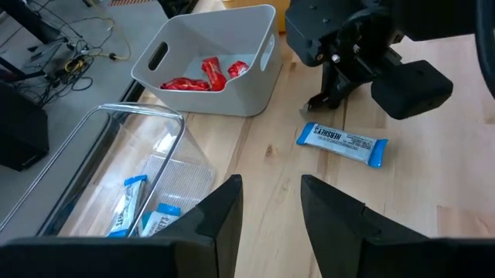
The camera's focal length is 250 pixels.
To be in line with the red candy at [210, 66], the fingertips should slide 72 mm to the left.
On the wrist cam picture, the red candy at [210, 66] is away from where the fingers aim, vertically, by 33 mm up.
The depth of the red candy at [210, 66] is 388 mm.
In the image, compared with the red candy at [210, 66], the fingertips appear lower.
